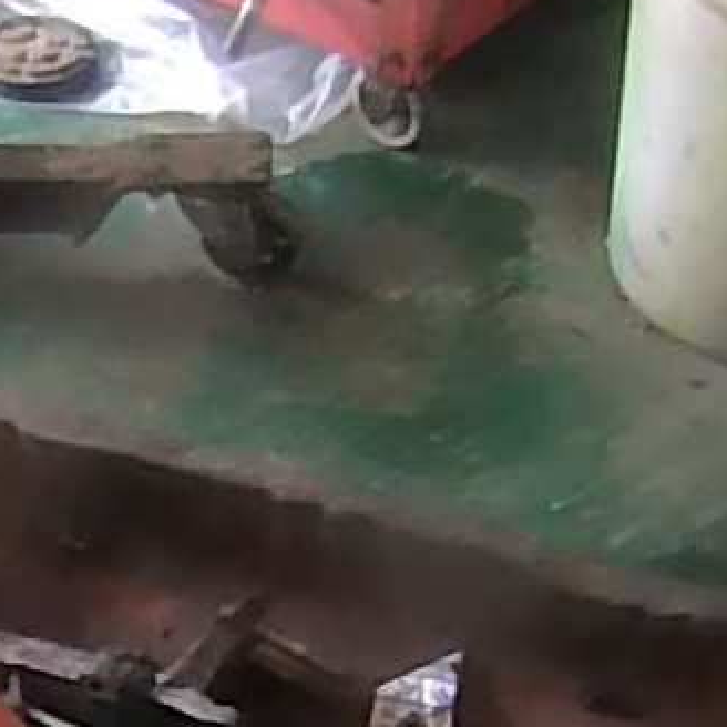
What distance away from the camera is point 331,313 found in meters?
1.028

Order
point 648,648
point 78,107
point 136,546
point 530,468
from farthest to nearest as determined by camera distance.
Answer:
point 78,107
point 530,468
point 136,546
point 648,648

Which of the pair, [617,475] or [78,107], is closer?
[617,475]

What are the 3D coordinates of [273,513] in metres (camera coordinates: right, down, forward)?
(-0.051, 0.086, 0.776)

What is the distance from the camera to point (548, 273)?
106.3 cm

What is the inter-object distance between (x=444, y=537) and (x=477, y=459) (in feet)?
0.542

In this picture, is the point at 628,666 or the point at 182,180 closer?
the point at 628,666

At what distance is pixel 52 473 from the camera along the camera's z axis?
0.816 meters

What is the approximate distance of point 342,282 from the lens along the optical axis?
1055 millimetres

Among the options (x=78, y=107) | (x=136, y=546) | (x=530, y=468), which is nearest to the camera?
(x=136, y=546)

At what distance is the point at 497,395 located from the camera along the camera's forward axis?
3.192ft

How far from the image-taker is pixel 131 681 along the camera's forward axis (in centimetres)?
69.9

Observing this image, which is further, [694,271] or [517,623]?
[694,271]

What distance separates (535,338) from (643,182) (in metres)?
0.149

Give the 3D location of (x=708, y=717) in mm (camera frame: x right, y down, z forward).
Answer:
(189, 194, 731)

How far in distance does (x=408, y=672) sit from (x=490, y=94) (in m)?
0.637

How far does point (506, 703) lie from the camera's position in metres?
0.755

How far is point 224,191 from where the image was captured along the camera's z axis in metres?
0.991

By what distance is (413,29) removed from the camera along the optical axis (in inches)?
42.74

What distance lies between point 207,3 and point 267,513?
60.9 cm

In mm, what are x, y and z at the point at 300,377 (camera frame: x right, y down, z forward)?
(-45, 11, 979)

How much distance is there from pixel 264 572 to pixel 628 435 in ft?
0.996

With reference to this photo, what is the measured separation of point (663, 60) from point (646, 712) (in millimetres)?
414
